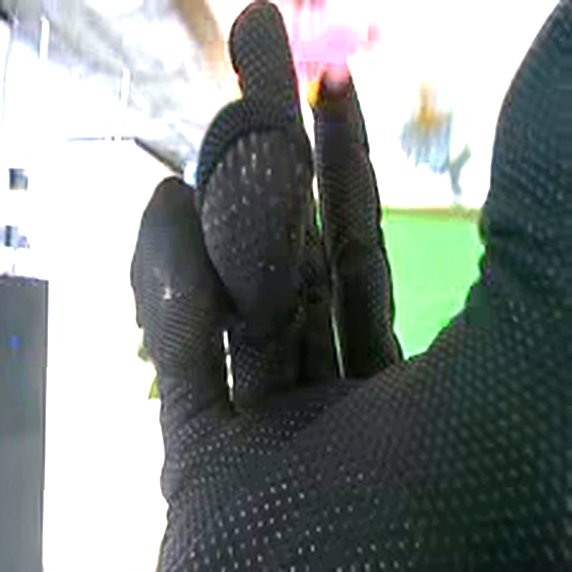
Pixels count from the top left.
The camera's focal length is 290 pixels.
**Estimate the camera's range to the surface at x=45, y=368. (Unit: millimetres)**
594

